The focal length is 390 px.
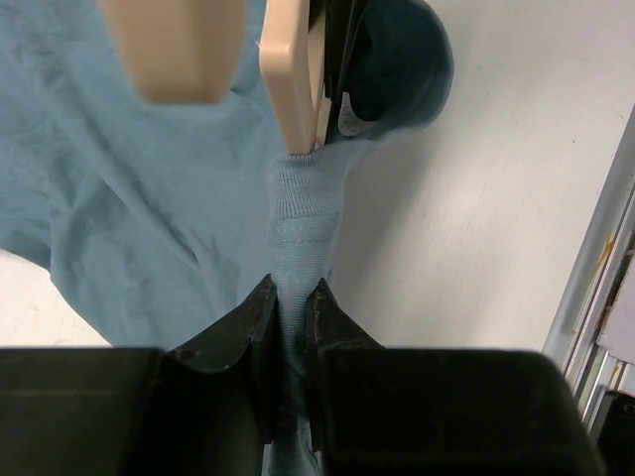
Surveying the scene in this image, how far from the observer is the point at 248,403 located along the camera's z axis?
0.075 metres

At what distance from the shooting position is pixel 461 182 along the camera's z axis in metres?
0.330

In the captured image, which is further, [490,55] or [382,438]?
[490,55]

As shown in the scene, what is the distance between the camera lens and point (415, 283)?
326 mm

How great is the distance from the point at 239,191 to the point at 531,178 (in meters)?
0.248

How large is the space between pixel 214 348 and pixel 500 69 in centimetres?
35.9

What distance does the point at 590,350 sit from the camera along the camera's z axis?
1.052 ft

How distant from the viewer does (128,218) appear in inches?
12.89

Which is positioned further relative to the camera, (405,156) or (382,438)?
(405,156)

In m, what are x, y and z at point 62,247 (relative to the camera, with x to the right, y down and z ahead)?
(-0.205, 0.005, 0.319)

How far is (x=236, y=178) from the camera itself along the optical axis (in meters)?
0.329

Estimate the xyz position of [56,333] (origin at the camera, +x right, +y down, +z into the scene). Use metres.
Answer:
(-0.219, 0.079, 0.333)

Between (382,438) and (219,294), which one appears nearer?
(382,438)

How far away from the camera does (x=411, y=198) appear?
330 millimetres

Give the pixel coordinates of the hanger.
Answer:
(293, 89)

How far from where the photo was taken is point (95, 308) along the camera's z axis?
315 millimetres

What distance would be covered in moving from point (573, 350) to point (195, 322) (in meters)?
0.313

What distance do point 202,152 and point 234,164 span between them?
29mm
